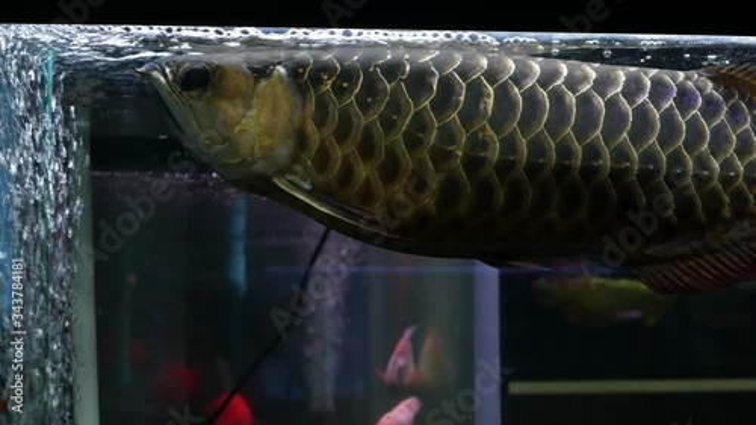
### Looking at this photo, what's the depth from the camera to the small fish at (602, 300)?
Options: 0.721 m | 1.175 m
1.175 m

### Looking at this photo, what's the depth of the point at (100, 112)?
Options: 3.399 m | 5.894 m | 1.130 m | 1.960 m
1.130 m

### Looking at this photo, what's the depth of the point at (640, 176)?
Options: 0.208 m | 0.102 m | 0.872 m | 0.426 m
0.872 m

